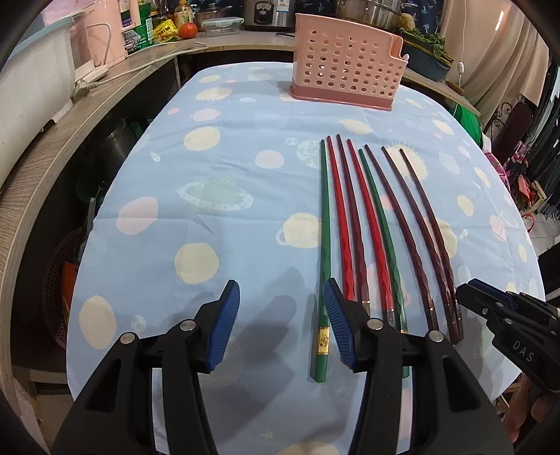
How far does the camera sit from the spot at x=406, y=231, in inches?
7.0 in
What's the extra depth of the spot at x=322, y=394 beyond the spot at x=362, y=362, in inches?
1.9 in
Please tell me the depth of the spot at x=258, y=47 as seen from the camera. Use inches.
16.6 in
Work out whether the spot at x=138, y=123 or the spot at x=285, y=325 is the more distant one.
the spot at x=138, y=123
